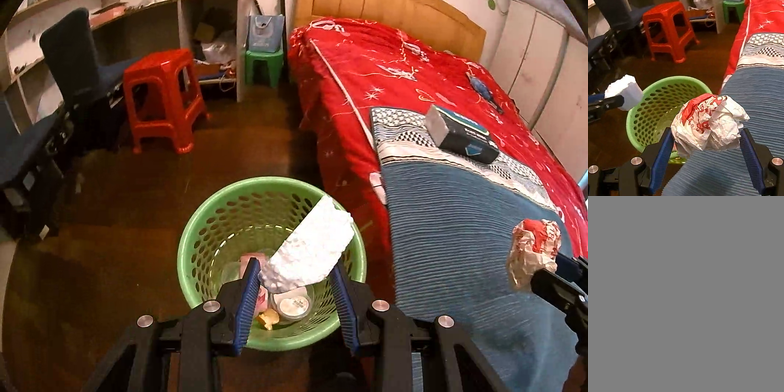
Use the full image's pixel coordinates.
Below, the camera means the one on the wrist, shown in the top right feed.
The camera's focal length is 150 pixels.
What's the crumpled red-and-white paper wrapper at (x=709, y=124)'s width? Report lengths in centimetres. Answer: 6 cm.
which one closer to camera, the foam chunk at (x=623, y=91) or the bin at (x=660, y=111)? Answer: The foam chunk.
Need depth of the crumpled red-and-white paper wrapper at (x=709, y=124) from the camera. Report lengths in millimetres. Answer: 106 mm.
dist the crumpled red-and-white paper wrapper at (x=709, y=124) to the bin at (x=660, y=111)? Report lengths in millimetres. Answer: 485 mm.
